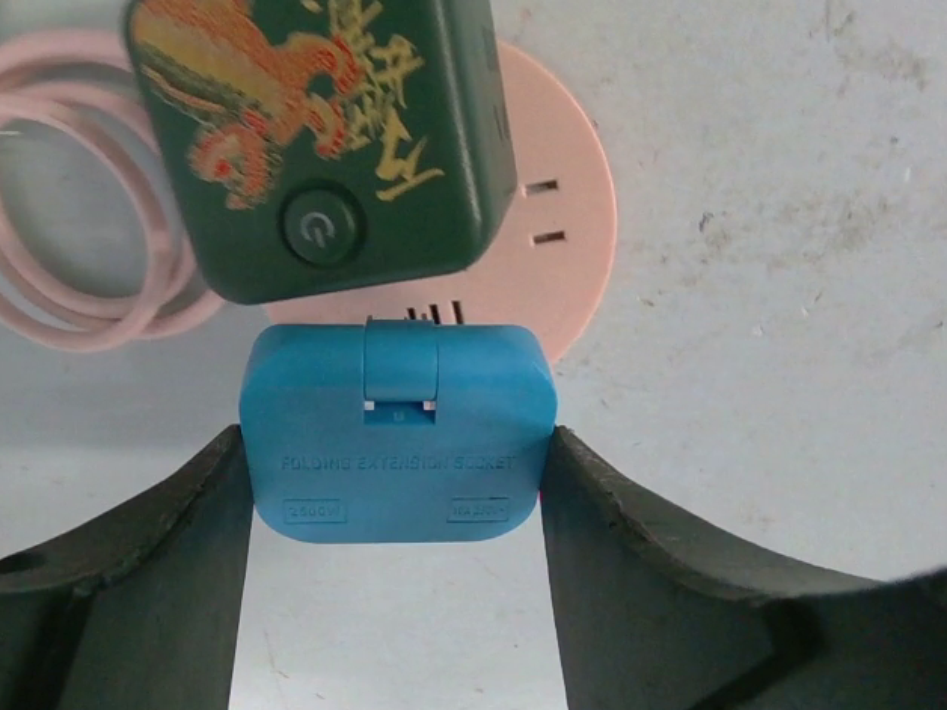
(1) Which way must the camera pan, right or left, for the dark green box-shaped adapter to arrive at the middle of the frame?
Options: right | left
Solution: left
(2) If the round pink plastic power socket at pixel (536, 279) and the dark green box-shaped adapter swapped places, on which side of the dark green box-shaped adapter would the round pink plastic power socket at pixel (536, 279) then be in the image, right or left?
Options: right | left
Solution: left
